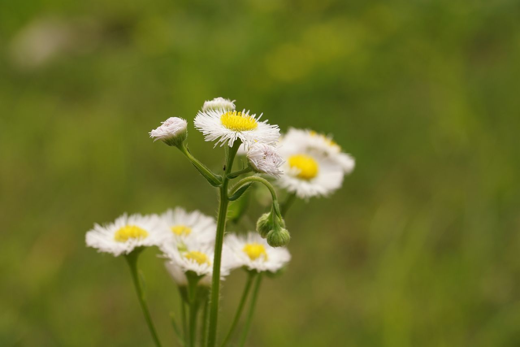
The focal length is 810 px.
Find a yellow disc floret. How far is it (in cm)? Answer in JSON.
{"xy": [238, 121], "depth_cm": 20.5}
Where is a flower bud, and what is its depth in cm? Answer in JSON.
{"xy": [171, 131], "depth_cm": 19.6}
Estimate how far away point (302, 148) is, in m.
0.26
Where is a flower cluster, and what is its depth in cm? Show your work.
Position in the image: (185, 244)
Edge pixels: (87, 232), (289, 260)
Apparent size = sqrt((289 - 87)^2 + (260 - 232)^2) = 204 px
Real size: about 5.6 cm
Distance = focal length * real size / apparent size = 810 * 5.6 / 204 = 22.2 cm
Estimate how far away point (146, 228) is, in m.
0.23
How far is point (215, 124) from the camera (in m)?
0.20
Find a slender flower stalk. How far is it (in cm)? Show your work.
Position in the image: (201, 167)
Edge pixels: (178, 144), (220, 185)
Apparent size = sqrt((220 - 178)^2 + (185 - 144)^2) = 59 px
Real size: about 1.4 cm
Distance = focal length * real size / apparent size = 810 * 1.4 / 59 = 19.2 cm
